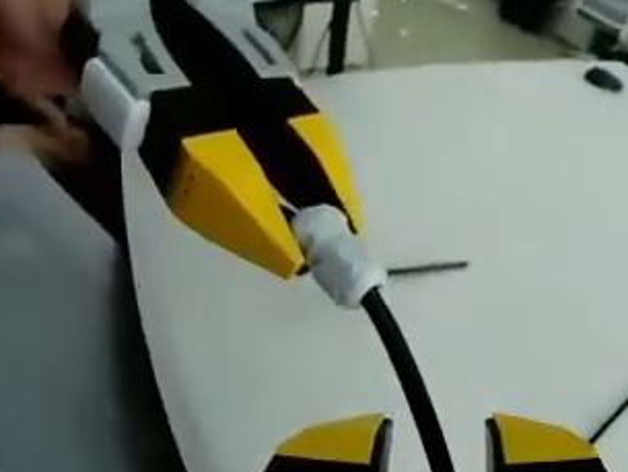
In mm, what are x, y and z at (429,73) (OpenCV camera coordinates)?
(194, -287, 708)

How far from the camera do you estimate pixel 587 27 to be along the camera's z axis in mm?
2574

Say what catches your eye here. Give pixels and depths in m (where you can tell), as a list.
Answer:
- gland (330, 254): 0.121 m
- cable (406, 378)

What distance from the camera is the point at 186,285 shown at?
0.397 metres

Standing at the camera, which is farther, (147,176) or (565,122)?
(565,122)

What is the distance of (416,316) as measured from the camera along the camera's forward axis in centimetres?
38.5

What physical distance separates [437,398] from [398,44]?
107.77 inches

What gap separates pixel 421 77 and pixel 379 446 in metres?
0.708

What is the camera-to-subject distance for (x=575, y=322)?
0.379 meters

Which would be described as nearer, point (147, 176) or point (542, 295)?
point (542, 295)

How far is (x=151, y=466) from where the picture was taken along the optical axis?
29.4 centimetres

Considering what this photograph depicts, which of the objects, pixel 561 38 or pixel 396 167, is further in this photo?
pixel 561 38

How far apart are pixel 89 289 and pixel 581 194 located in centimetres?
59.9

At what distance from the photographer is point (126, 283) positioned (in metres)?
0.412

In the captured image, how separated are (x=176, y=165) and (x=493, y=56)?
3.080 m

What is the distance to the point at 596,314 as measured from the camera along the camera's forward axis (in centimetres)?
38.4

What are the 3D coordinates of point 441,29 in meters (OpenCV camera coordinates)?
(0.895, -1.541, 2.887)

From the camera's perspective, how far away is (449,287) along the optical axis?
1.339 feet
